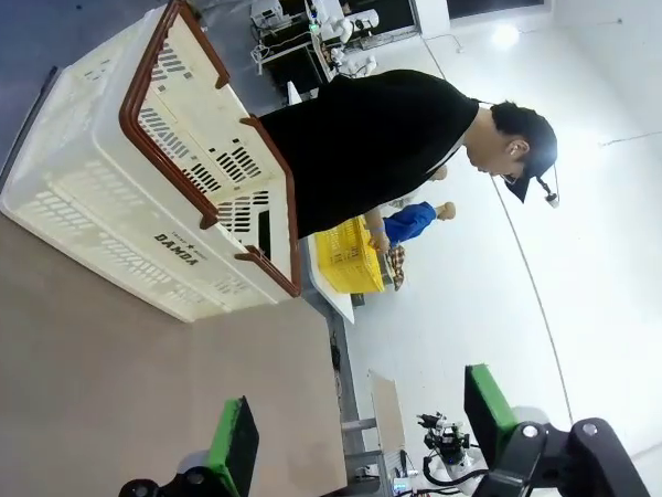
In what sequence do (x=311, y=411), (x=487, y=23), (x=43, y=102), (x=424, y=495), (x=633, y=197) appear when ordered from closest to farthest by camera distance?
1. (x=43, y=102)
2. (x=311, y=411)
3. (x=424, y=495)
4. (x=633, y=197)
5. (x=487, y=23)

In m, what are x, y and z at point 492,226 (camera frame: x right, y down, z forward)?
(2.112, -0.291, 4.932)

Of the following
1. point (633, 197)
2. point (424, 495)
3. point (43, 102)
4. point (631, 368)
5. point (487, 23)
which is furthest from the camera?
point (487, 23)

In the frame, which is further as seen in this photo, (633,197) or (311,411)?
(633,197)

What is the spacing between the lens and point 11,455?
253 mm

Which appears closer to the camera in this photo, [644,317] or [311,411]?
[311,411]

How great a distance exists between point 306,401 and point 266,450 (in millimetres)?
286

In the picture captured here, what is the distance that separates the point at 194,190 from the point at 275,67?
15.670 feet

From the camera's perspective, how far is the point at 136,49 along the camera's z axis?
0.34 meters

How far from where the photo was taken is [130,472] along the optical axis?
1.310ft

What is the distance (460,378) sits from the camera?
437.7 cm

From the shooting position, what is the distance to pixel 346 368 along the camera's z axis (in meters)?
4.94

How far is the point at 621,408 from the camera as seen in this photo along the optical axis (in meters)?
3.35

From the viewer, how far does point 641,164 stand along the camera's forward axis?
4.11m

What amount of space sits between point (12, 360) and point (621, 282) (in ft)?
17.02

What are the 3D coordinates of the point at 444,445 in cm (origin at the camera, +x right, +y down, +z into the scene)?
(36.6, 63.3, 114.5)

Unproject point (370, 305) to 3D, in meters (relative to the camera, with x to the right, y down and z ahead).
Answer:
(0.523, 0.757, 5.274)

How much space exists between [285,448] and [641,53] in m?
6.16

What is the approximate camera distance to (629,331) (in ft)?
11.84

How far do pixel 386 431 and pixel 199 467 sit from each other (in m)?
3.06

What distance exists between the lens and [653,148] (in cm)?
407.4

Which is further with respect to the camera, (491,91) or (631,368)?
(491,91)

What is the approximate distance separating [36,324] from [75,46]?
1.79 metres
